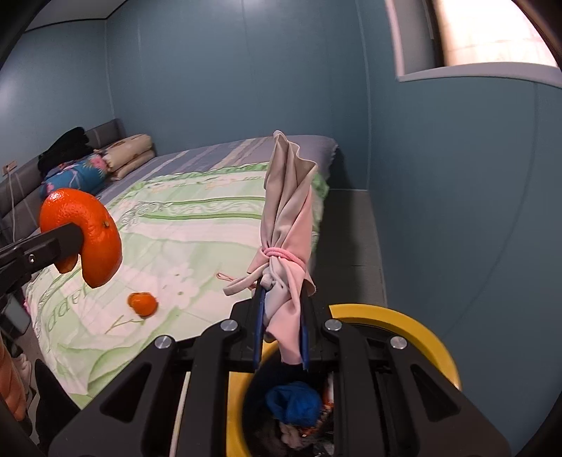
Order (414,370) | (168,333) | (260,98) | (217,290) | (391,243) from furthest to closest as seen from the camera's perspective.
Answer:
(260,98), (391,243), (217,290), (168,333), (414,370)

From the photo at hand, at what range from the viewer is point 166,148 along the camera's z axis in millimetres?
1914

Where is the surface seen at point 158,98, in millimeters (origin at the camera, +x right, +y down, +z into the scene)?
(-1213, -1280, 1602)

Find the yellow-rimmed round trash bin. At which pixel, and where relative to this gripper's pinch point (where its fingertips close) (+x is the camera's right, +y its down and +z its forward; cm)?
(421, 327), offset (17.8, 9.0, 8.1)

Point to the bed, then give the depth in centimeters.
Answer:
[197, 218], 57.1 centimeters

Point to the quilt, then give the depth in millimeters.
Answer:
[142, 304], 307 millimeters

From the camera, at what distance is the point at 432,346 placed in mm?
184

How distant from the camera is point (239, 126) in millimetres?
1643

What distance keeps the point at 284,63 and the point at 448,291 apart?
1674mm

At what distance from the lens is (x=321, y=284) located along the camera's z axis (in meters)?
0.982

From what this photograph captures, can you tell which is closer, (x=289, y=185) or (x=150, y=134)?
(x=289, y=185)

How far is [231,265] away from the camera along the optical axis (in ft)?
1.256

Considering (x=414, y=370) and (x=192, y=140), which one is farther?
(x=192, y=140)

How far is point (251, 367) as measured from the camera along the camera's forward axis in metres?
0.065

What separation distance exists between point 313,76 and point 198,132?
3.684 ft

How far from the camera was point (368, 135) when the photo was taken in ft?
4.707

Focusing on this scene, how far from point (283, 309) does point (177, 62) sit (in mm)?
2210

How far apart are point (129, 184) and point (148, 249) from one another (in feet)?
3.761

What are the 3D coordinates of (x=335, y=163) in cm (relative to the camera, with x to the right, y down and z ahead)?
(44.0, -51.0, 163.9)

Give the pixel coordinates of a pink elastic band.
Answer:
(284, 253)

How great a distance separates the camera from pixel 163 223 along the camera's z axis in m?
0.601
